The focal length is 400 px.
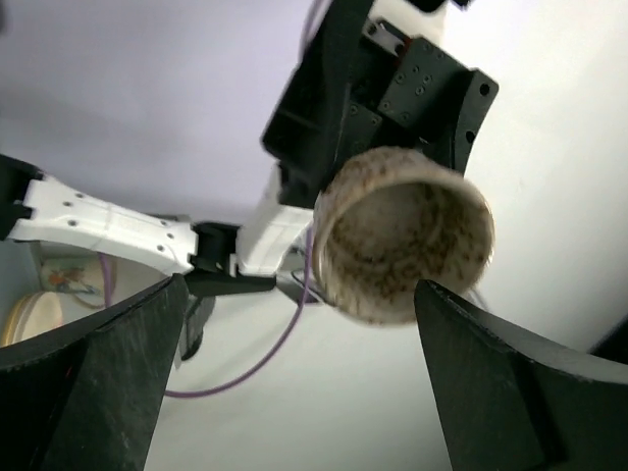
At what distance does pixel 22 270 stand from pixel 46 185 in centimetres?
46.0

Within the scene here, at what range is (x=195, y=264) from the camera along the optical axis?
0.520 metres

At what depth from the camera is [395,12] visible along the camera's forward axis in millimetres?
244

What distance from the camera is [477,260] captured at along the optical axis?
0.162m

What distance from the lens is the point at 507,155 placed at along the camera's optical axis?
37.46 inches

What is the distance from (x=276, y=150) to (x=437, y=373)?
0.460 feet

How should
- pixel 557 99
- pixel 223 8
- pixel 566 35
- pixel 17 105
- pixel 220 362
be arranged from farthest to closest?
1. pixel 220 362
2. pixel 557 99
3. pixel 566 35
4. pixel 17 105
5. pixel 223 8

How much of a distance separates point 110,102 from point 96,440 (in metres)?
0.685

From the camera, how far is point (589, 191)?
1069 millimetres

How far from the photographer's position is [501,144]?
0.927 meters

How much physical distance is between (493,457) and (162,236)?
478 millimetres

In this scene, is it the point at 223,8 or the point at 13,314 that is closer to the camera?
the point at 223,8

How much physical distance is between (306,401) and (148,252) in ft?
3.614

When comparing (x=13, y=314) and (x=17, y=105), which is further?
(x=13, y=314)

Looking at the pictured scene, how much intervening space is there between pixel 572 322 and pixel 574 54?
1043 mm

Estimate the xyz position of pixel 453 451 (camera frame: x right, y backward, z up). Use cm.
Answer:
(3.8, -10.8, -5.9)

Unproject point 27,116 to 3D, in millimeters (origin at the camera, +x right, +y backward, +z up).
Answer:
(-468, -646, 194)

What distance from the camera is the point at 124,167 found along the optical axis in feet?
2.403

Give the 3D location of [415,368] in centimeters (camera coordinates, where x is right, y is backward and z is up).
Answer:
(36.0, -140.9, -47.3)

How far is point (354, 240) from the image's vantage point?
186mm

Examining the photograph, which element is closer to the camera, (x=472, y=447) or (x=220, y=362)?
(x=472, y=447)

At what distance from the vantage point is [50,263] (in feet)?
2.910

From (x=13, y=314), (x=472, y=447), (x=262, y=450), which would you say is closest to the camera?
(x=472, y=447)
